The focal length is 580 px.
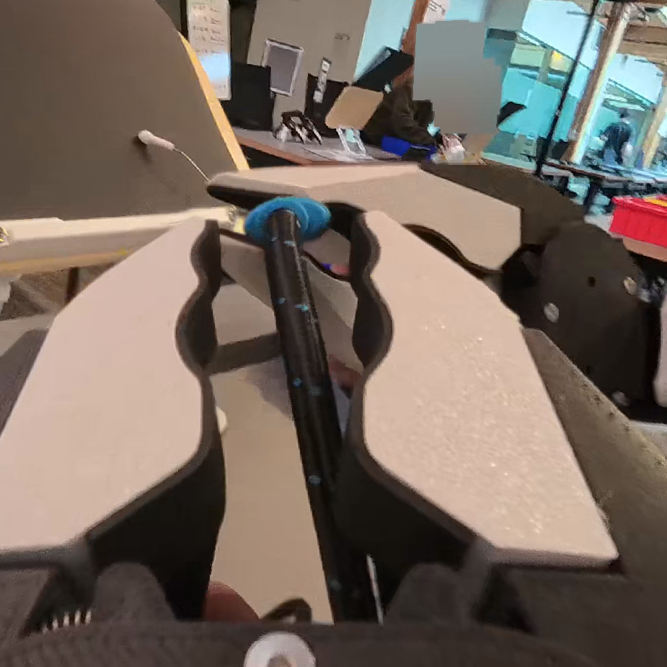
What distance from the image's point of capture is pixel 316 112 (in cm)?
392.2

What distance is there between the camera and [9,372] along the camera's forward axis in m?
0.081

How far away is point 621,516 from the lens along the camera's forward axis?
0.071m

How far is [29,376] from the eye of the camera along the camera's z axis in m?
0.081

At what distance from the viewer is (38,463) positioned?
7.0 cm

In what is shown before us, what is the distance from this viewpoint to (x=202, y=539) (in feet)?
0.259

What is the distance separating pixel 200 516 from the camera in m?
0.075

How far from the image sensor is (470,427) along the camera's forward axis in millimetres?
79
